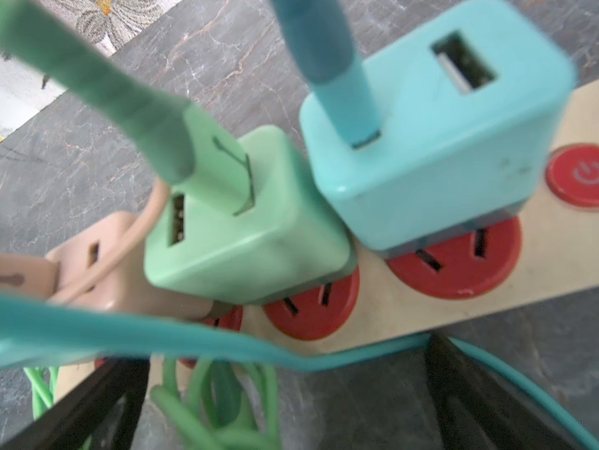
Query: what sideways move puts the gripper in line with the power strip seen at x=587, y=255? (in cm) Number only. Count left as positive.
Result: -9.5
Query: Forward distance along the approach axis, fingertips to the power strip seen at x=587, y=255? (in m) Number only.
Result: 0.008
